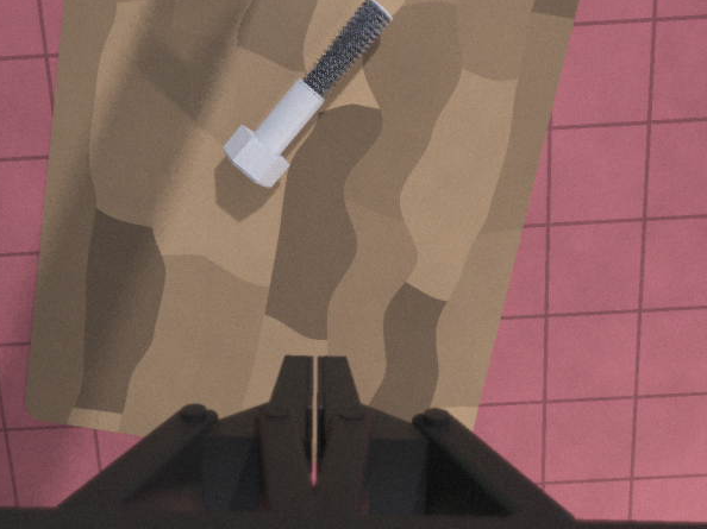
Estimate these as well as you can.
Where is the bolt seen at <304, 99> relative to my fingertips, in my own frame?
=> Left by 0.8 cm, up by 5.0 cm and forward by 26.2 cm
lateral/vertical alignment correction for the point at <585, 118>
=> Right by 15.7 cm and up by 3.8 cm
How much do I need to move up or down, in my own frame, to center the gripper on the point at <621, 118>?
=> Up by 3.8 cm
